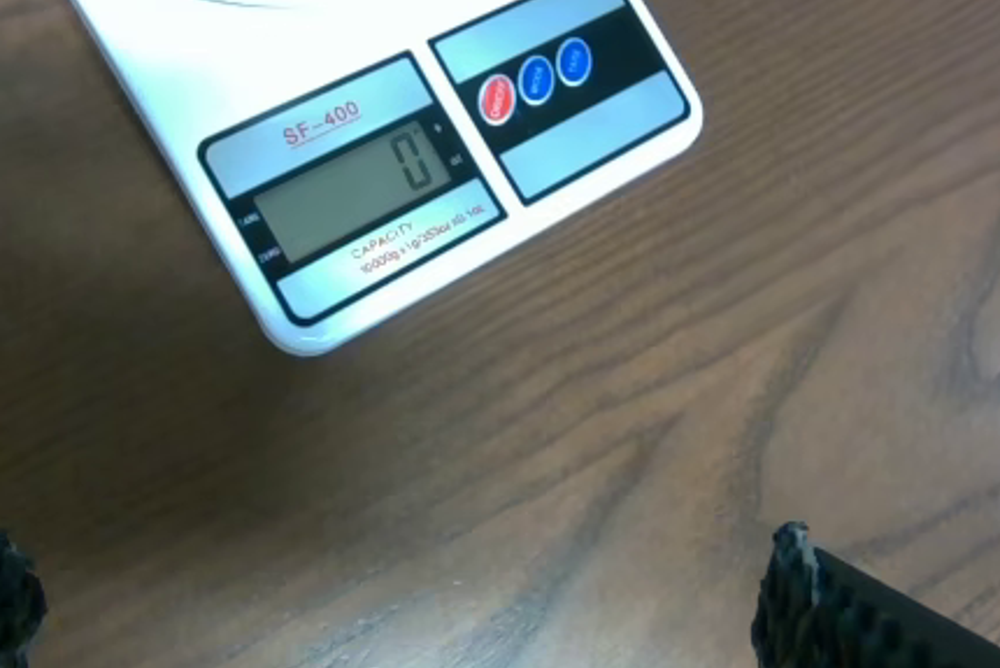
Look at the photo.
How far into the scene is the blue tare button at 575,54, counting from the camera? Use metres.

0.225

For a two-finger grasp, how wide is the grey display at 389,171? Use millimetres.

20

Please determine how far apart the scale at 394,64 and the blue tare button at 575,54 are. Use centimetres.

5.6

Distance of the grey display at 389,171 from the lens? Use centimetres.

20.5

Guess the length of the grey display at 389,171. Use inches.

2.0

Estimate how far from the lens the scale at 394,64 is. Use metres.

0.211

